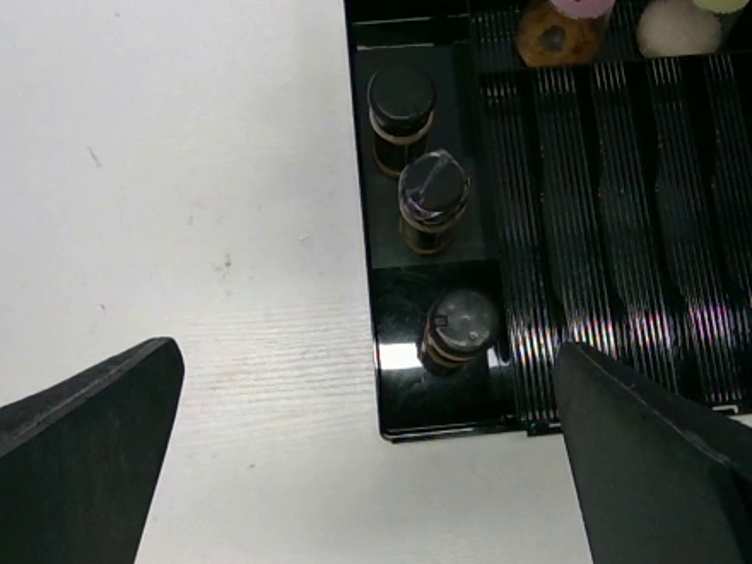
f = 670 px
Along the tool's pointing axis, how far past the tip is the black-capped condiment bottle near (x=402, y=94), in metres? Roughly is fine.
roughly 0.26 m
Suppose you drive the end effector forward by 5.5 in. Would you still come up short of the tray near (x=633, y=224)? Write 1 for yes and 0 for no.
1
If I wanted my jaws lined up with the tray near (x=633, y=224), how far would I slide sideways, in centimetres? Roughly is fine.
right: 18 cm
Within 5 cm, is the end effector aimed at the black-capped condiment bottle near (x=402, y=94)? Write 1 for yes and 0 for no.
0
